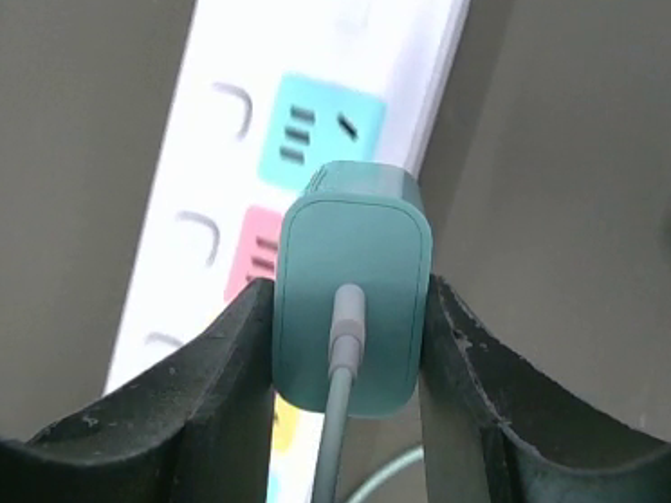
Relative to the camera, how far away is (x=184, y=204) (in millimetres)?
224

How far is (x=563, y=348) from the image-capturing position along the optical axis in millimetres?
237

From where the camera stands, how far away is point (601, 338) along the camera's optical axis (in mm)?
234

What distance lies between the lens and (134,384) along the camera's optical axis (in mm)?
93

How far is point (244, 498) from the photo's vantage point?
0.343 feet

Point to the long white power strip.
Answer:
(210, 181)

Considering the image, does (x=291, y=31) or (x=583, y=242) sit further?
(x=583, y=242)

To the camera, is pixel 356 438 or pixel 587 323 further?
pixel 356 438

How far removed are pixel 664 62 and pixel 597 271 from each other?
0.230ft

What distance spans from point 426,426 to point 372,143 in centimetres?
10.1

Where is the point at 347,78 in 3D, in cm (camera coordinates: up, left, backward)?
(5.1, -0.4, -20.6)

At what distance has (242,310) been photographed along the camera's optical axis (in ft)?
0.40

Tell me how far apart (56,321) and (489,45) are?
188 mm

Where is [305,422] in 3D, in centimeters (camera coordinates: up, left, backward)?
(-5.4, 0.9, -22.9)

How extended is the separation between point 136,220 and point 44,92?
2.26 inches

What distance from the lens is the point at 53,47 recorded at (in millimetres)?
253

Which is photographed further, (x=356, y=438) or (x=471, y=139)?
(x=356, y=438)

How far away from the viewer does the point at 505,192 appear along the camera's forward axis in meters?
0.23

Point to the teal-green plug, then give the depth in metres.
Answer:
(352, 274), 0.129 metres
